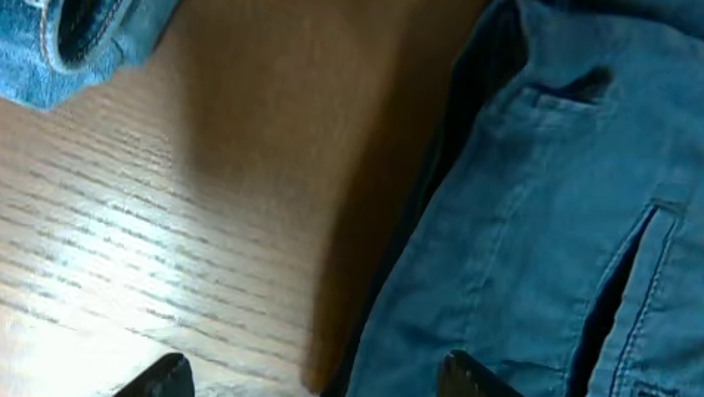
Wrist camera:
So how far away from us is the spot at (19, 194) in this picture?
6.0 inches.
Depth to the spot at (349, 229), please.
7.4 inches.
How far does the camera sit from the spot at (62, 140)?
6.0 inches.
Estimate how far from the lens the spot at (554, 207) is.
8.2 inches.
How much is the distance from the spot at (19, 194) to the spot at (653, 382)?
11.5 inches.
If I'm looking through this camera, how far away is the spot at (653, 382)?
9.6 inches.
